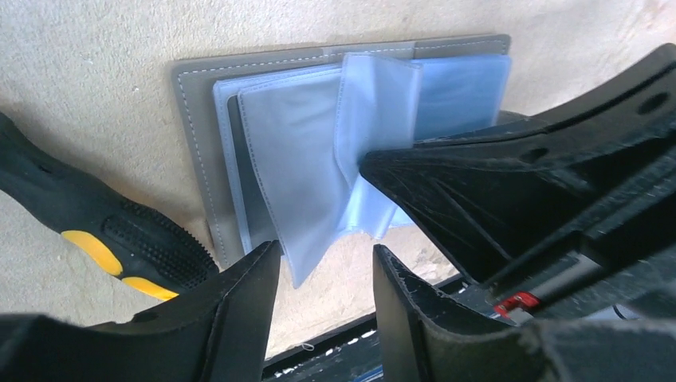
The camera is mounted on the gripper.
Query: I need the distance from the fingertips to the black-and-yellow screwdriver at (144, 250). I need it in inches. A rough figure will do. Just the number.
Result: 3
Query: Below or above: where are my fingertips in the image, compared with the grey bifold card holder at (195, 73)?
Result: below
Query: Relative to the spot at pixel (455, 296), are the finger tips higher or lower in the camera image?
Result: higher
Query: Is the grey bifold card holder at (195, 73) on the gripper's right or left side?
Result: left
